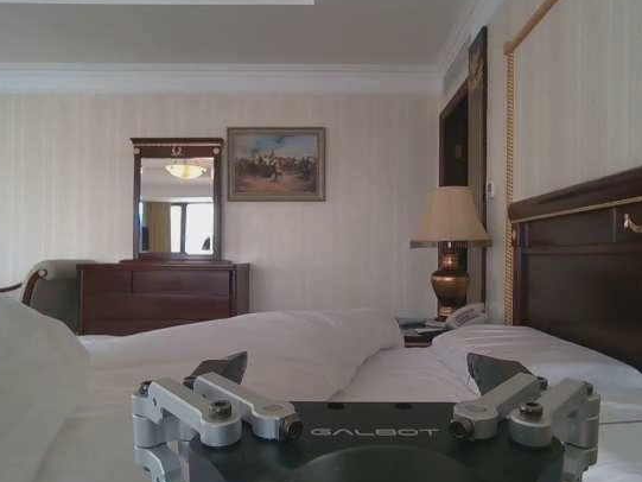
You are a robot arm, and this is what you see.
Of pixel column 357, row 217 and pixel column 636, row 394, the lower depth value goes to pixel column 636, row 394.
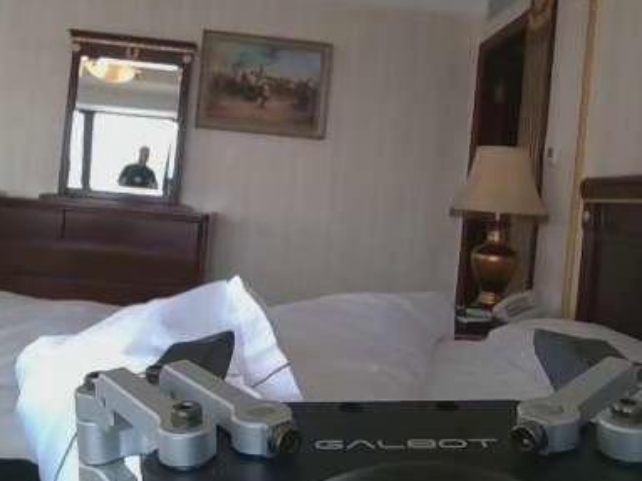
Of pixel column 510, row 170 and pixel column 44, row 148, the lower depth value goes to pixel column 510, row 170.
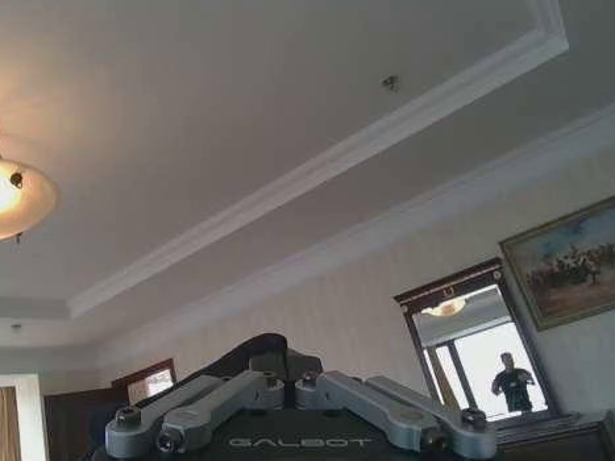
Of pixel column 123, row 189 and pixel column 602, row 225, the lower depth value goes to pixel column 123, row 189.
